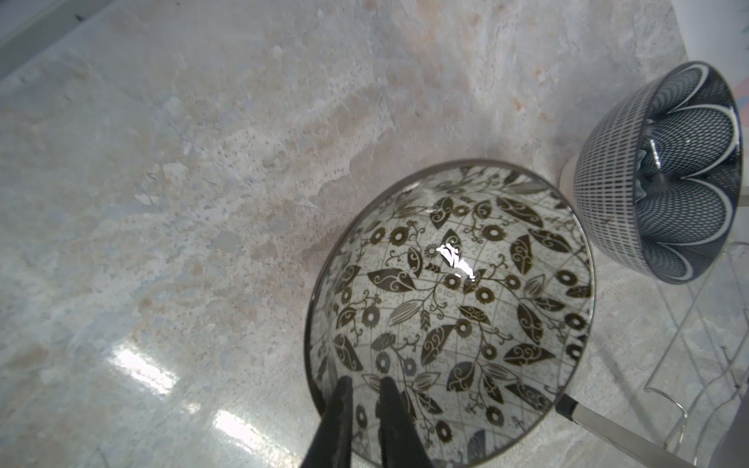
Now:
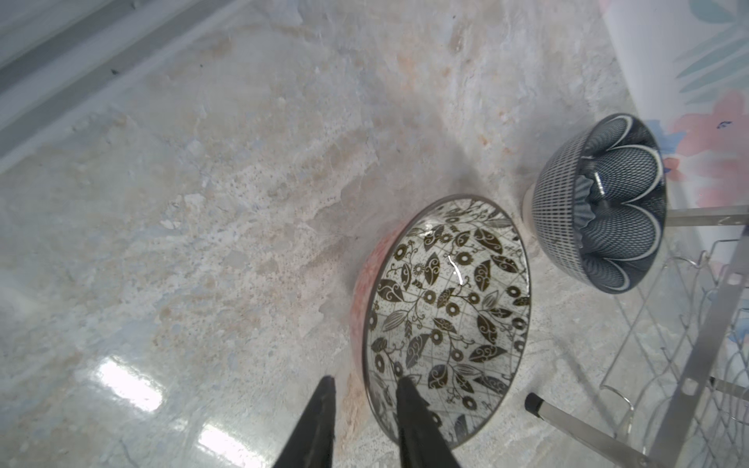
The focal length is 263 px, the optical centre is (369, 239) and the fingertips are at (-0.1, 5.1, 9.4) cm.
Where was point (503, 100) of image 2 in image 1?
[541, 56]
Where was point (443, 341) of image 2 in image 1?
[472, 333]
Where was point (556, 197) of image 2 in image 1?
[610, 167]
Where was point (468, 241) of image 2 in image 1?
[493, 212]
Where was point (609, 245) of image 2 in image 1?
[665, 228]
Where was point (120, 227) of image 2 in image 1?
[87, 202]
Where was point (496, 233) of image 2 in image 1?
[526, 201]
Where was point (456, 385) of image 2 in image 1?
[482, 390]
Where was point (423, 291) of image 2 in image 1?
[443, 275]
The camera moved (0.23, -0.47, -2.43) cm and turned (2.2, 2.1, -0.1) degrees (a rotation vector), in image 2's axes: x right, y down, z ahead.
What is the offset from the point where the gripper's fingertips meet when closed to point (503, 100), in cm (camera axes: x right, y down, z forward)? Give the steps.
Same point in image 1: (541, 56)
Lens distortion: small
Corrected for the turn = (541, 56) rotated by (-2.2, -2.1, 0.1) degrees = (524, 75)
Shift in y = 75 - 100 = -25 px
Pixels from centre = 75 - 239 = -164 px
Depth = (focal length * move down - pixels from centre * move ahead) / shift = (263 * (-0.47) - (-164) * (-2.43)) / (-25) = (-123.61 - 398.52) / (-25) = -522.13 / (-25) = 20.9 cm
Right of the camera ~ 10.8 cm
Down from the camera ~ -10.4 cm
Offset = (right, down, depth) - fingertips = (10.8, -10.4, 20.9) - (-0.1, 5.1, 9.4) = (10.9, -15.5, 11.5) cm
Between the fingers? no
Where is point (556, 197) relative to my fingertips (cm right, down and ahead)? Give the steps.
Same point in image 1: (610, 167)
Lens distortion: small
Corrected for the turn = (610, 167) rotated by (-2.2, -2.1, 0.1) degrees = (591, 180)
Shift in x = 591 - 556 = 35 px
Pixels from centre = 591 - 369 = 222 px
Depth = (focal length * move right - pixels from centre * move ahead) / shift = (263 * 0.23 - 222 * (-2.43)) / 35 = (60.49 - (-539.46)) / 35 = 599.95 / 35 = 17.1 cm
Right of the camera = (x - centre x) * depth / focal length = (556 - 369) * 17.1 / 263 = 12.2 cm
Down from the camera = (y - centre y) * depth / focal length = (197 - 239) * 17.1 / 263 = -2.7 cm
Offset = (right, down, depth) - fingertips = (12.2, -2.7, 17.1) - (-0.1, 5.1, 9.4) = (12.3, -7.8, 7.7) cm
Between the fingers? no
